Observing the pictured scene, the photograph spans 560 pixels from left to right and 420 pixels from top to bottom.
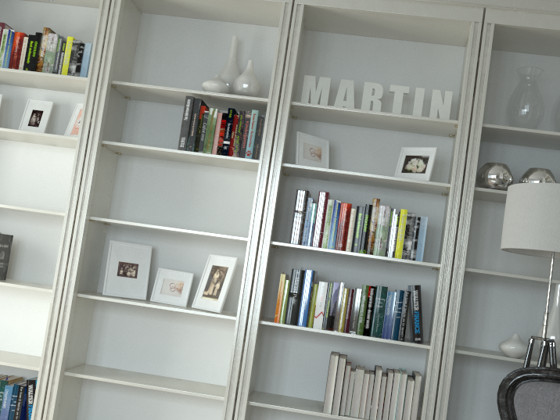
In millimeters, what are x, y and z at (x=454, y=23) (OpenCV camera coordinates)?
(895, -960, 3563)

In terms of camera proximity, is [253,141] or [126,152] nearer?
[253,141]

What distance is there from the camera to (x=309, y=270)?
11.6 ft

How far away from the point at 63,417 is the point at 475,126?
264 centimetres

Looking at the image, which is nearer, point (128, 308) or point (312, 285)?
point (312, 285)

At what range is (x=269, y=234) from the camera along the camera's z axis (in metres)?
3.50

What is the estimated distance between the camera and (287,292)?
3.55 meters

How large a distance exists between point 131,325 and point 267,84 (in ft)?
5.15

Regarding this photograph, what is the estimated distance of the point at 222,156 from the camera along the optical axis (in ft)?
11.9

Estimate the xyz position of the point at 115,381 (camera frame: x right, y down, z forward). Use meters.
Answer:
(-0.84, 0.88, 3.57)

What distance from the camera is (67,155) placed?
4.08 meters

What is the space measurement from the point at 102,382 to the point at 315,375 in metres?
1.20

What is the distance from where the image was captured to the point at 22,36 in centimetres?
396

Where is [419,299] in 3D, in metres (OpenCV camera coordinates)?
(0.70, 0.45, 3.46)

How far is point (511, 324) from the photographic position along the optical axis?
3687mm

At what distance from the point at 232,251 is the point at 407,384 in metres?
1.20

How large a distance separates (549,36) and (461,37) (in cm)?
45

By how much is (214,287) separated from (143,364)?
649 millimetres

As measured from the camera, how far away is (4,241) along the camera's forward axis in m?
3.85

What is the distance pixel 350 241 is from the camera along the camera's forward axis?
3544 millimetres

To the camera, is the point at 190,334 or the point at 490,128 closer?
the point at 490,128
